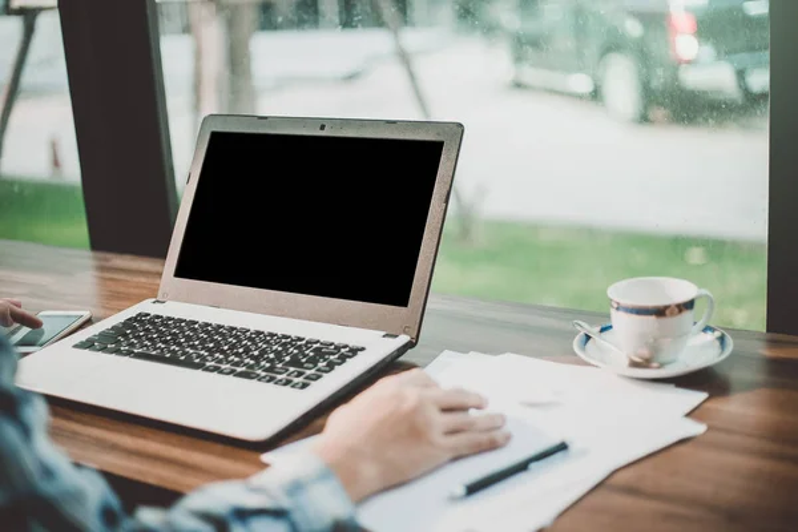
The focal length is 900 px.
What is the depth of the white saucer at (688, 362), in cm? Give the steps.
Edges: (572, 347), (731, 352)
True size parallel to the image plane ~ 18.7 cm
Size in the image = sqrt((731 - 572)**2 + (352 - 347)**2) = 159 px
Distance = focal length * true size / size in the image = 900 * 18.7 / 159 = 105.8 cm
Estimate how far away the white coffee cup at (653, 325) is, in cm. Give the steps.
Edges: (610, 308), (714, 308)
True size parallel to the image plane ~ 11.6 cm
Size in the image = 714 - 610 = 104 px
Distance = focal length * true size / size in the image = 900 * 11.6 / 104 = 100.4 cm
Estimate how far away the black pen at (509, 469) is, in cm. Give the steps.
Edges: (452, 496), (568, 444)
True size parallel to the image plane ~ 11.5 cm
Size in the image = sqrt((568 - 452)**2 + (496 - 444)**2) = 127 px
Distance = focal length * true size / size in the image = 900 * 11.5 / 127 = 81.5 cm
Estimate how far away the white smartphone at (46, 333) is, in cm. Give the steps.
Edges: (10, 342), (90, 312)
True size parallel to the image plane ~ 12.0 cm
Size in the image = sqrt((90 - 10)**2 + (342 - 312)**2) = 85 px
Distance = focal length * true size / size in the image = 900 * 12.0 / 85 = 127.1 cm
